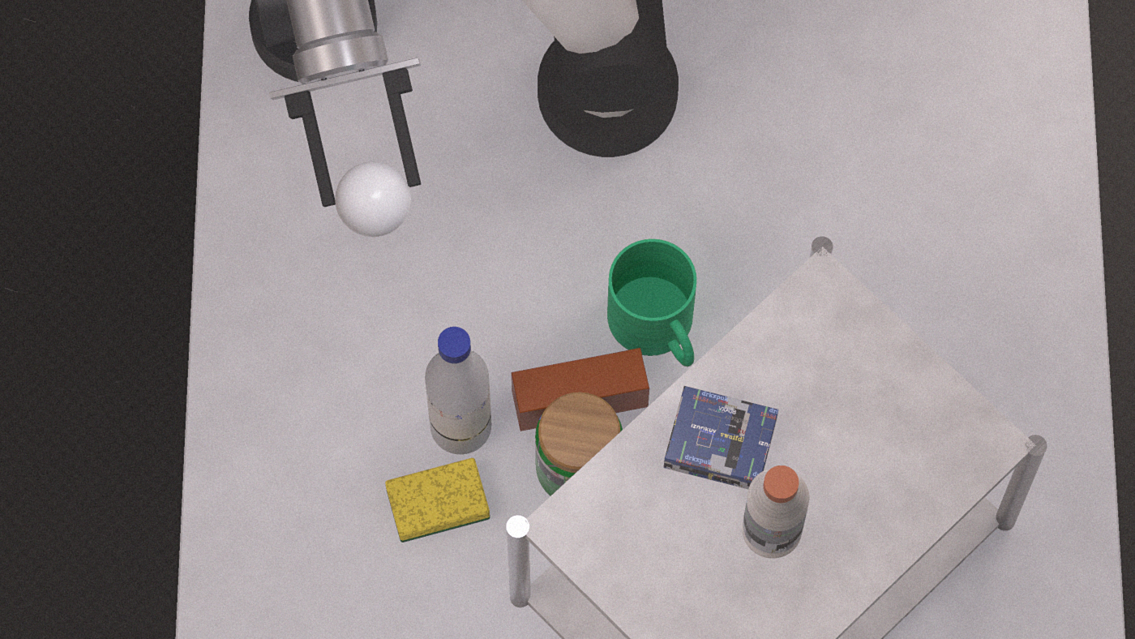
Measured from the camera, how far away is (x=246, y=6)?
134.87 inches

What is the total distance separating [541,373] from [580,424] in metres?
0.098

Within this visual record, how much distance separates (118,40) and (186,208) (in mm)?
248

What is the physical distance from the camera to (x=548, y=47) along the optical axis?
3.410m

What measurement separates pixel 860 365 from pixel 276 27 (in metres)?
0.690

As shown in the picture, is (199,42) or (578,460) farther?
(199,42)

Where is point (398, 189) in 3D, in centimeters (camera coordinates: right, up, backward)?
(-14.8, 11.4, -293.2)

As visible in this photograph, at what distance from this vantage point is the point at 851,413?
3.030m

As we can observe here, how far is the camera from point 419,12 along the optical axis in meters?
3.424

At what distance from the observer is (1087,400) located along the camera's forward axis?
3274 mm

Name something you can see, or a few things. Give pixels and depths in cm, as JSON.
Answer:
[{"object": "jar", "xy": [571, 436], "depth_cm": 314.3}, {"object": "bottle", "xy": [458, 394], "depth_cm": 311.0}]

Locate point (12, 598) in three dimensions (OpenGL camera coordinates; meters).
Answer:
(-0.654, -0.329, -3.941)

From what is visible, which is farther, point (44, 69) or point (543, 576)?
point (44, 69)

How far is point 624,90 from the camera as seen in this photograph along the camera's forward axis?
3.245 m

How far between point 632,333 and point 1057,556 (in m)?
0.462

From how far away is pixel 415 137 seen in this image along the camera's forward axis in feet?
11.068

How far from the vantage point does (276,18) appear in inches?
129.45

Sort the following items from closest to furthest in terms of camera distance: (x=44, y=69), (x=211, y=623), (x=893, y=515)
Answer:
(x=893, y=515) < (x=211, y=623) < (x=44, y=69)
